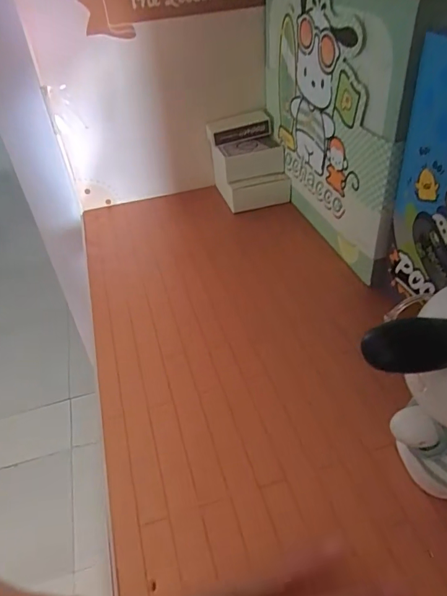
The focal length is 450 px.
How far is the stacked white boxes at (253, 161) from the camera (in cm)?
65.7
